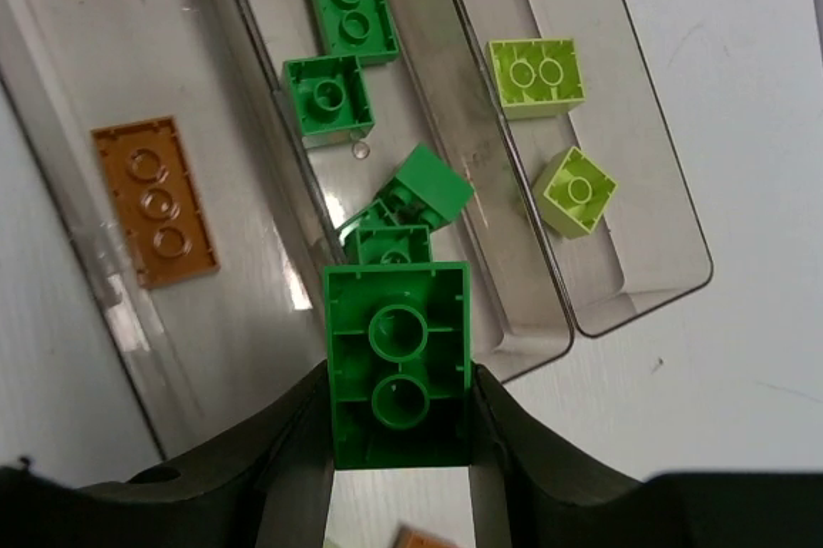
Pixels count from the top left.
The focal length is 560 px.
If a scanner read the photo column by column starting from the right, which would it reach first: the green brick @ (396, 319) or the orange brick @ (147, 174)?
the green brick
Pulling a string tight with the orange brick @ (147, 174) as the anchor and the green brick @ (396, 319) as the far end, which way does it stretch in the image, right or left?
right
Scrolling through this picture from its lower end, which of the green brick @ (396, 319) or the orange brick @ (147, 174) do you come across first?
the green brick
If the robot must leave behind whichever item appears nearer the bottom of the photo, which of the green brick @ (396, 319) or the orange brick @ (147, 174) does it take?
the orange brick
